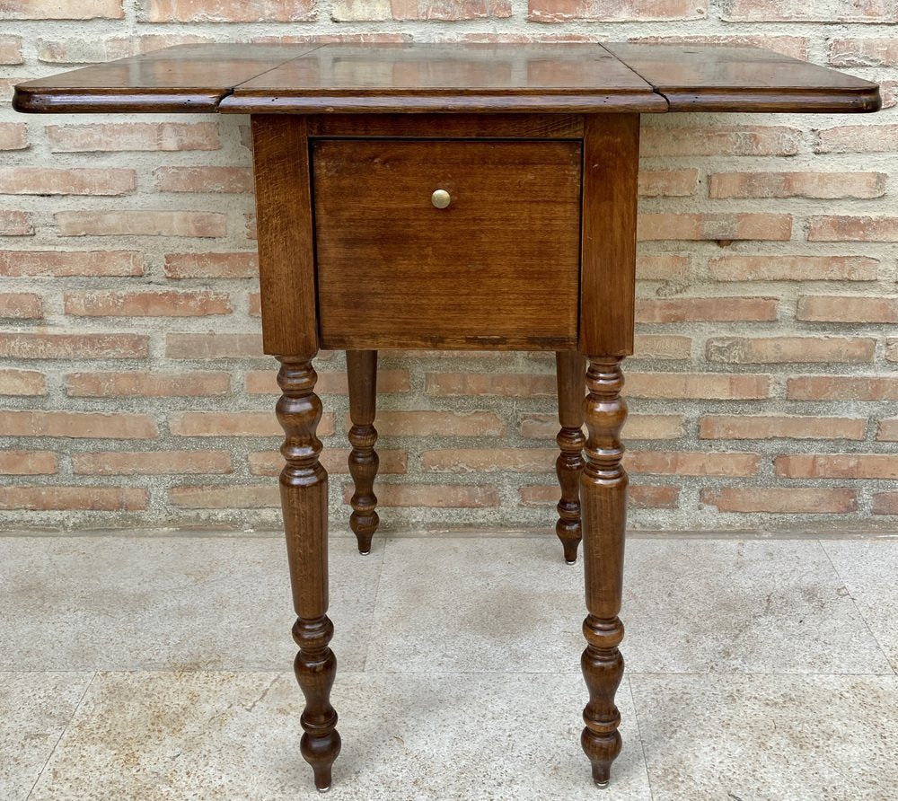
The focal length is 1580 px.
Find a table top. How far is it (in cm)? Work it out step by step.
Pixel: (447, 81)
Edges: (20, 87), (868, 81)
Size in the image = √((868 − 20)² + (87 − 81)²) = 848 px
Real size ≈ 84.0 cm
Depth = focal length × real size ÷ size in the image = 1580 × 84.0 ÷ 848 = 156.5 cm
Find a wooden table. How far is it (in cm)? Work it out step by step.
Pixel: (453, 258)
Edges: (435, 50), (598, 779)
Size in the image = √((598 − 435)² + (779 − 50)²) = 747 px
Real size ≈ 75.1 cm
Depth = focal length × real size ÷ size in the image = 1580 × 75.1 ÷ 747 = 158.8 cm
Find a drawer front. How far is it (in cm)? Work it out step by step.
Pixel: (446, 247)
Edges: (317, 239), (578, 247)
Size in the image = √((578 − 317)² + (247 − 239)²) = 261 px
Real size ≈ 26.2 cm
Depth = focal length × real size ÷ size in the image = 1580 × 26.2 ÷ 261 = 158.6 cm
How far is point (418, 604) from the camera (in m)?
2.095
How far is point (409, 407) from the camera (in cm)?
226.7
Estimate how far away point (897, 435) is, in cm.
224.6
